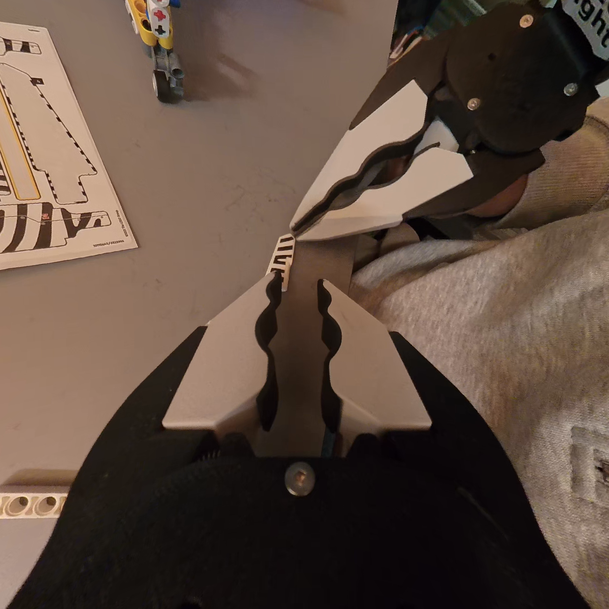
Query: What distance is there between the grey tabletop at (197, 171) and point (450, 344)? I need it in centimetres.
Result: 18.9 centimetres
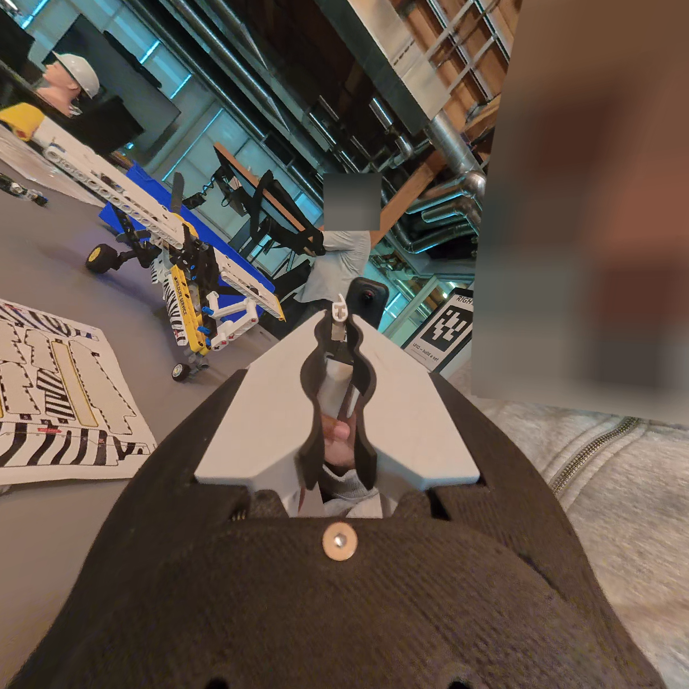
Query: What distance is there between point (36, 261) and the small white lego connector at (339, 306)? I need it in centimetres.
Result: 27.8 centimetres
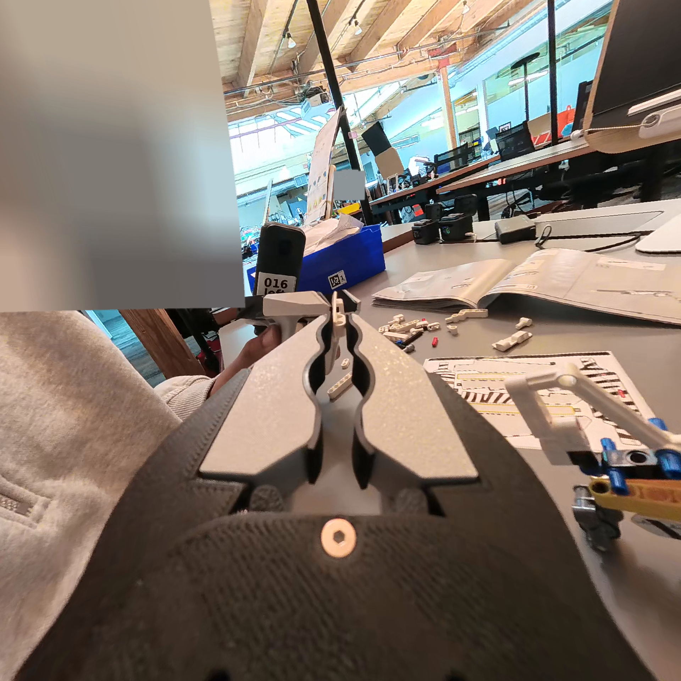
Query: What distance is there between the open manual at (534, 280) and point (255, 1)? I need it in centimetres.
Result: 524.2 centimetres
